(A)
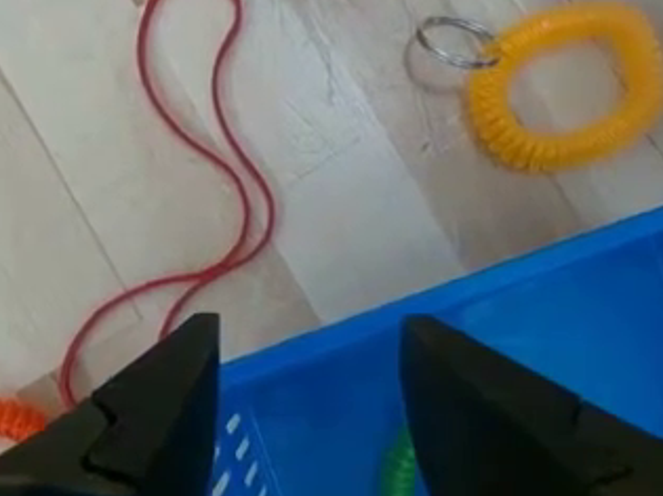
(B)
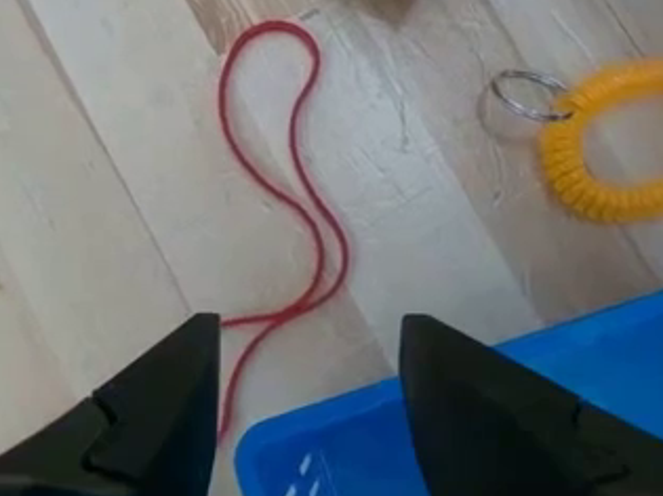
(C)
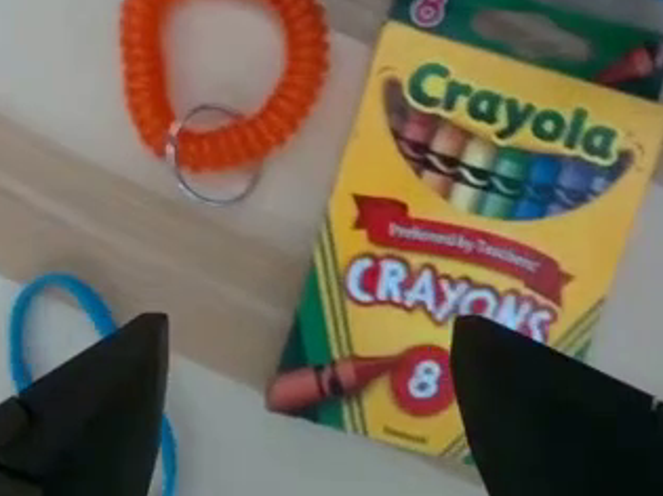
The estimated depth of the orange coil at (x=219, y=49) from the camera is 0.162m.
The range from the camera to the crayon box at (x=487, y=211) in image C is 0.167m.
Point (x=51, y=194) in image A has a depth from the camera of 0.191m.
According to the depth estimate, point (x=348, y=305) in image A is 0.200m from the camera.
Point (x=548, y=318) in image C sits 0.173m from the camera.
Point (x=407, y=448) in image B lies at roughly 0.202m from the camera.
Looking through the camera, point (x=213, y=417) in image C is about 0.177m away.
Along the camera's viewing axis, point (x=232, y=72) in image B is 0.207m out.
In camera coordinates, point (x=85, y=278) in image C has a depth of 0.167m.
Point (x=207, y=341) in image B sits 0.091m from the camera.
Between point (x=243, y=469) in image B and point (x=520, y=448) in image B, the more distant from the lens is point (x=243, y=469) in image B.
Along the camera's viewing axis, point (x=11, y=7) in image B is 0.204m out.
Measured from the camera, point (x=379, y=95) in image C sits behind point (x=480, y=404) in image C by 0.061m.
